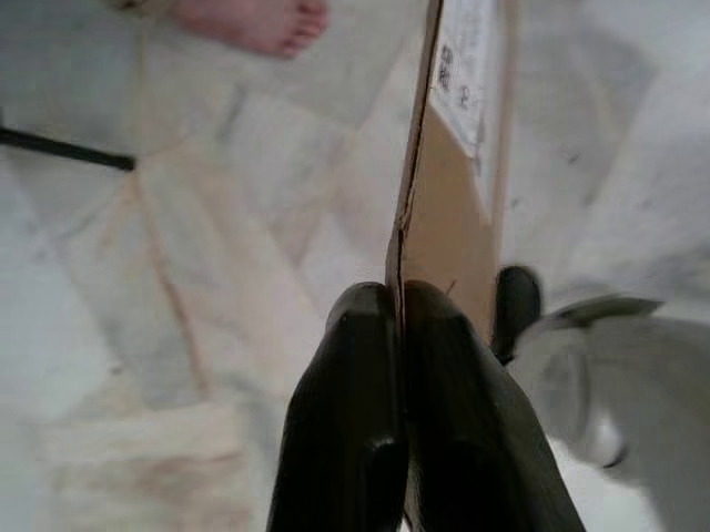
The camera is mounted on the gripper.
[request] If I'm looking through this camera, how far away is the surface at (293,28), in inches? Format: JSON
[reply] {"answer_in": 26.6}
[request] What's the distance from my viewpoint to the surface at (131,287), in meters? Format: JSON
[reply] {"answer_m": 0.765}
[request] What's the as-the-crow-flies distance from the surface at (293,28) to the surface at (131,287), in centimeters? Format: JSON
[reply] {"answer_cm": 49.9}
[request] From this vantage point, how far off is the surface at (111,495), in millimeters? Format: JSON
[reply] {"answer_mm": 809}
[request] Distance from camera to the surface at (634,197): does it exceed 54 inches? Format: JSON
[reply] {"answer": false}
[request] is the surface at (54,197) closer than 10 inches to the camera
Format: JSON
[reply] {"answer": false}
